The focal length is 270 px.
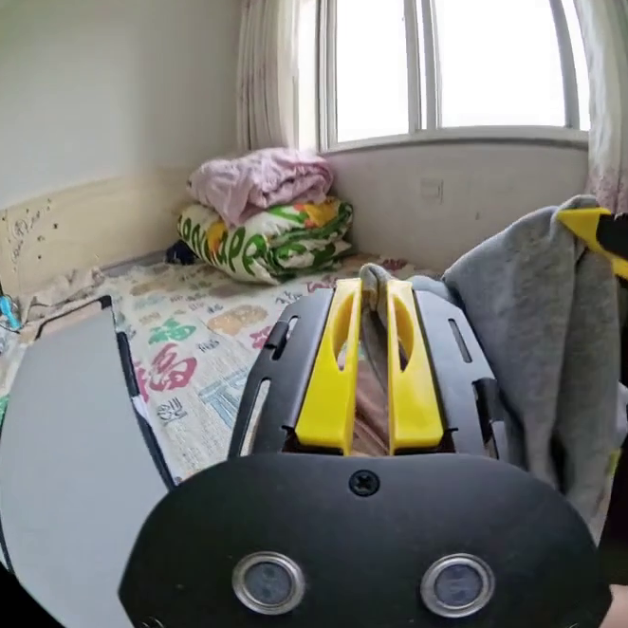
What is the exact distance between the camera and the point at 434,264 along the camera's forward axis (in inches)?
49.26

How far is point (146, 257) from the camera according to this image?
1958mm

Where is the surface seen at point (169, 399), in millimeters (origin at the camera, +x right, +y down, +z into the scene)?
(-379, 227, 637)

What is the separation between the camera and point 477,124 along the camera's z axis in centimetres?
95.8

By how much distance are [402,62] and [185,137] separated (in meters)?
1.848

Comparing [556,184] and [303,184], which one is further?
[303,184]

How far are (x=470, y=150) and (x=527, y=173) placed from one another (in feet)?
0.926

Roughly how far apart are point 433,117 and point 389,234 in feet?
2.385

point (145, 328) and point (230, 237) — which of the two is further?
point (230, 237)

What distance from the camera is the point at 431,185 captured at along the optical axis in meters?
1.084

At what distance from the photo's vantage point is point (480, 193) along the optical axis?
924 millimetres

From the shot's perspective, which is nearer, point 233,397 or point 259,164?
point 233,397

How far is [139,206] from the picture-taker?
6.118 feet

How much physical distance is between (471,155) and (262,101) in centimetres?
157.4

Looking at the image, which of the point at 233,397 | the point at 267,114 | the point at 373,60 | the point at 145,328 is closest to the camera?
the point at 233,397

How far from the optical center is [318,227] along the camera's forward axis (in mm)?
1373

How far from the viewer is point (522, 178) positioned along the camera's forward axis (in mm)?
759

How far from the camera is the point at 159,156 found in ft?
5.984

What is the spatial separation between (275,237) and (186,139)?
5.313ft

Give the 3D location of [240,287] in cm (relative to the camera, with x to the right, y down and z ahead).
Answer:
(-36.9, -12.2, 131.6)

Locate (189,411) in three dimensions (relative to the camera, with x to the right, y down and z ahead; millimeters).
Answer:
(-307, 237, 604)

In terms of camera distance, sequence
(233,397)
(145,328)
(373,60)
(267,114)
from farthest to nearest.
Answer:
(267,114), (373,60), (145,328), (233,397)

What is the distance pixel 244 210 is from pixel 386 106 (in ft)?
3.561
